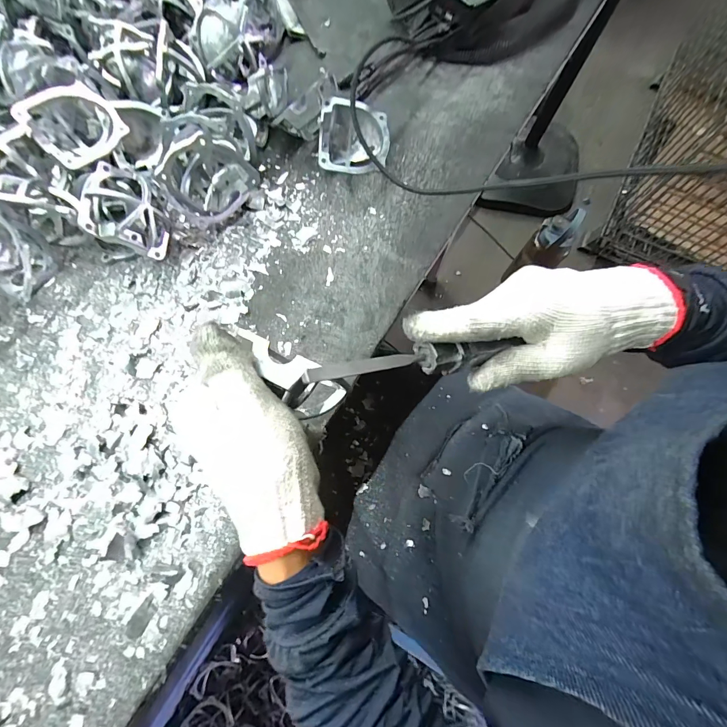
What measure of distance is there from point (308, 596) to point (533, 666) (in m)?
0.12

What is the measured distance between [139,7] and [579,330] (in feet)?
1.92

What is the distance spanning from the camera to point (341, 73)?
1.743 ft

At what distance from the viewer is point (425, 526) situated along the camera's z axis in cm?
39.5

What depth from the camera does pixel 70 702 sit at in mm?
280

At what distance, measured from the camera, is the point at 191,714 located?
0.68 m

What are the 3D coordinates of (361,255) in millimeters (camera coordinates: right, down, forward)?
(-4, -121, 422)

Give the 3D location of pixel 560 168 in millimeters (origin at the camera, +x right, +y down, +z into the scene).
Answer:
(749, -742, 1470)

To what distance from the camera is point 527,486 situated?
332 millimetres

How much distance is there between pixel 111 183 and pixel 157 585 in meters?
0.40

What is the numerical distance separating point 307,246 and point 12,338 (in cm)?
33.3

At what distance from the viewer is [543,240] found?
3.499 ft

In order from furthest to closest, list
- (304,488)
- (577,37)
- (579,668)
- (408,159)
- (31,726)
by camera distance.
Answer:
1. (577,37)
2. (408,159)
3. (31,726)
4. (304,488)
5. (579,668)

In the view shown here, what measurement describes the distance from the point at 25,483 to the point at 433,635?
0.43 meters

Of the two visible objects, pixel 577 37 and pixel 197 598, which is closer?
pixel 197 598

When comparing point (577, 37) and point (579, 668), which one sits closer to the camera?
point (579, 668)

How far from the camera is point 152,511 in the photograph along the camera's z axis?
1.062ft

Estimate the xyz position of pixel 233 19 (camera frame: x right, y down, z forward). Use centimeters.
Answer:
(-15.4, -39.9, 43.8)

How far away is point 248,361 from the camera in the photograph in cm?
22.8

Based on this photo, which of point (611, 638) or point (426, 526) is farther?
point (426, 526)

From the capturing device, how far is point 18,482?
33.0 centimetres

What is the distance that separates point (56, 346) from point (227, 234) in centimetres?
21.9

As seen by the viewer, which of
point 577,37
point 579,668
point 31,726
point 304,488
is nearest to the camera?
point 579,668
